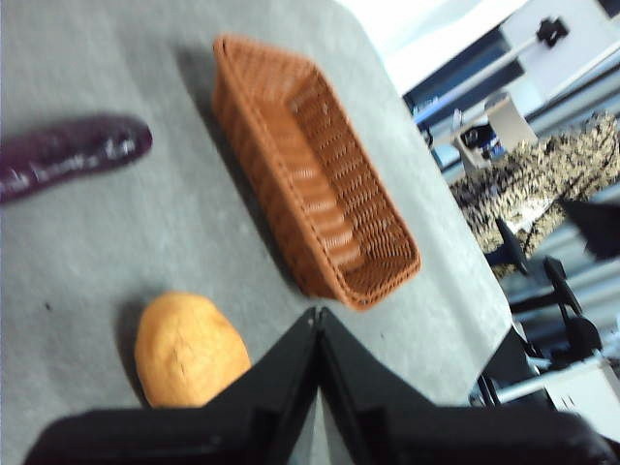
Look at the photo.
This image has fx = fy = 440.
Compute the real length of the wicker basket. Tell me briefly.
Probably 28.9cm.
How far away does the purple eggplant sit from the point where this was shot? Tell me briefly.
Depth: 26.2cm.
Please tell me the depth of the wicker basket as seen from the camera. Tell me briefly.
Approximately 50.0cm.
